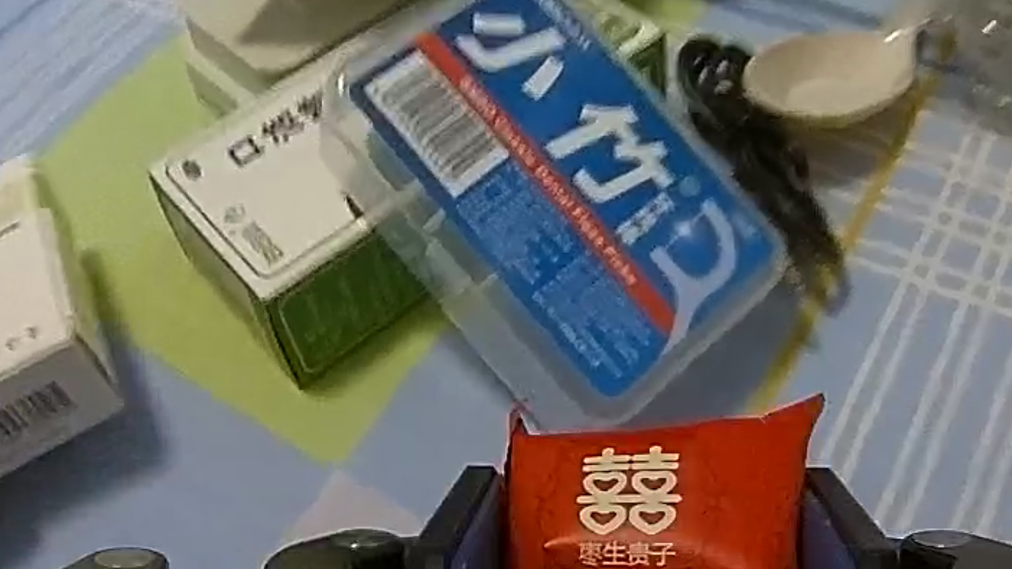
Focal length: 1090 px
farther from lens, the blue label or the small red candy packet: the blue label
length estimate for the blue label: 7cm
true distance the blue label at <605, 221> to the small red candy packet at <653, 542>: 9cm
